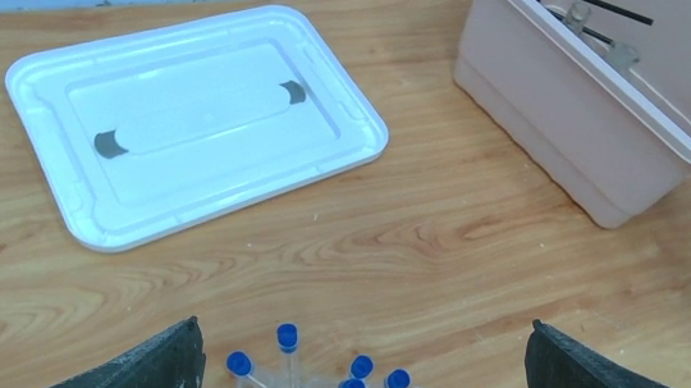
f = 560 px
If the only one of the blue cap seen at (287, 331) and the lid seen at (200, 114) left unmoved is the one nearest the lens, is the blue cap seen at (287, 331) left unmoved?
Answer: yes
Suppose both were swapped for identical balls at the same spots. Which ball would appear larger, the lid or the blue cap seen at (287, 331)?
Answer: the blue cap
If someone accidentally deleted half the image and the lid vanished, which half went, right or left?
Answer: left
